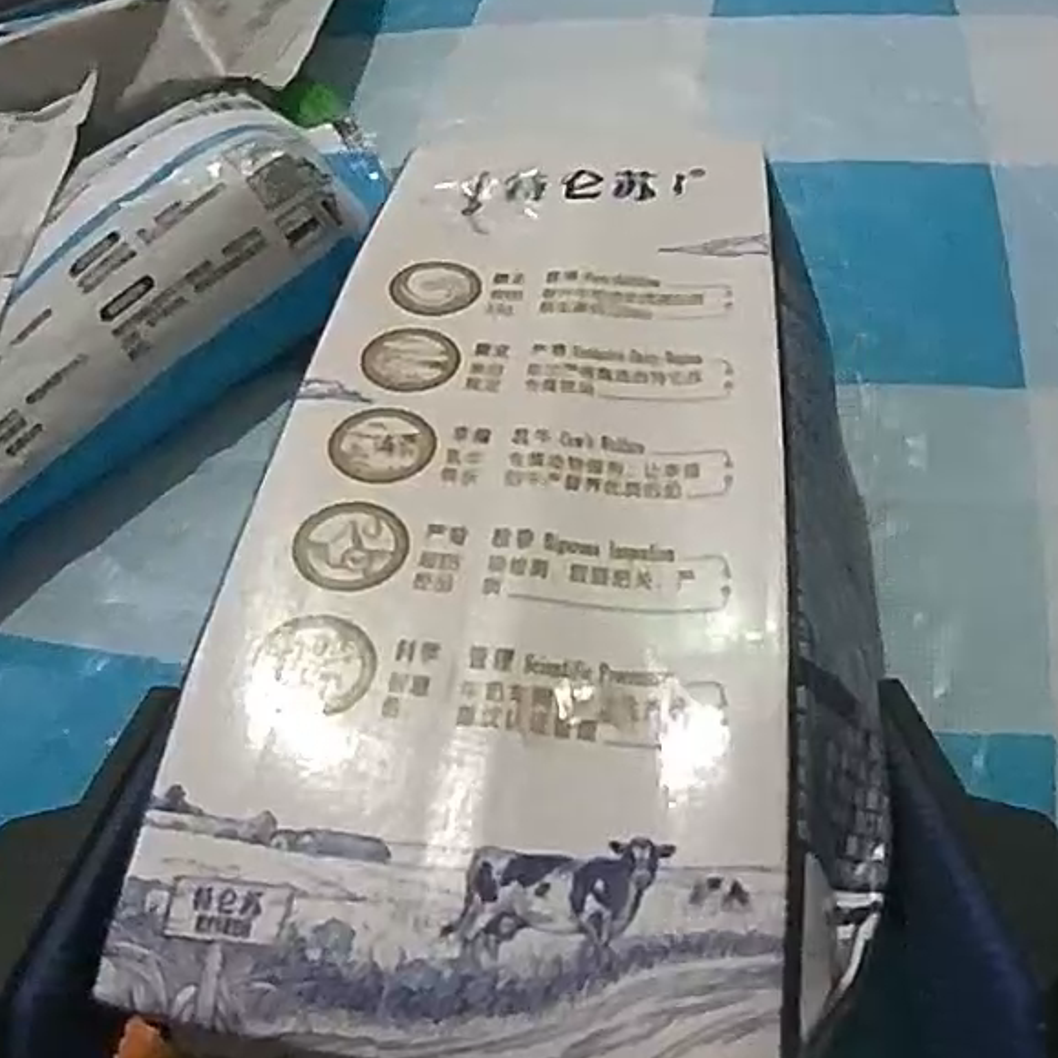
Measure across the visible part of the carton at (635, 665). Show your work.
Real size ≈ 6.5 cm
Edge pixels: (237, 549), (877, 736)
Apparent size = √((877 - 237)² + (736 - 549)²) = 667 px
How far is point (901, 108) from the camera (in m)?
0.210
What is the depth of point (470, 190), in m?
0.151
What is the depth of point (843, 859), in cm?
9.0
